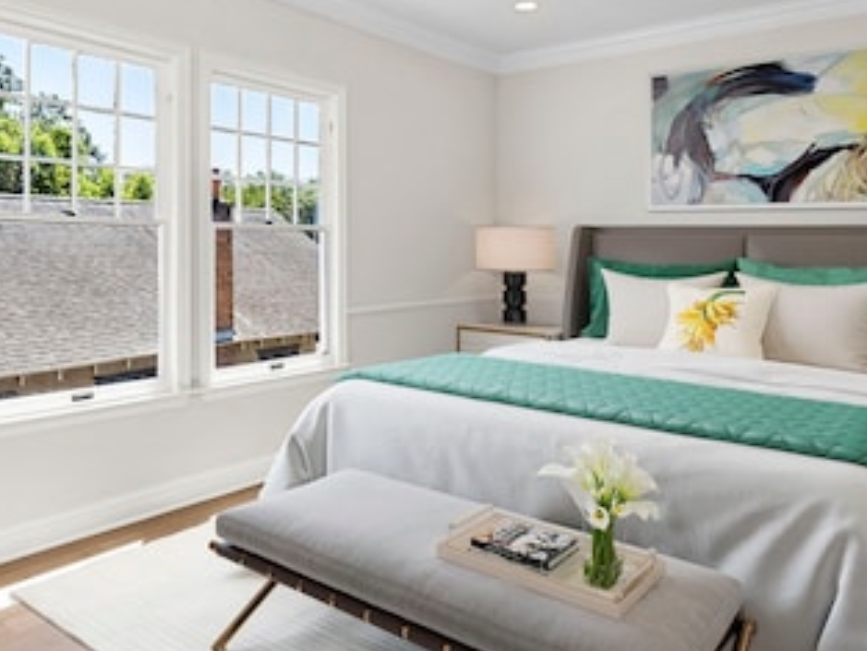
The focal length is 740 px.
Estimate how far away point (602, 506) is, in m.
1.693
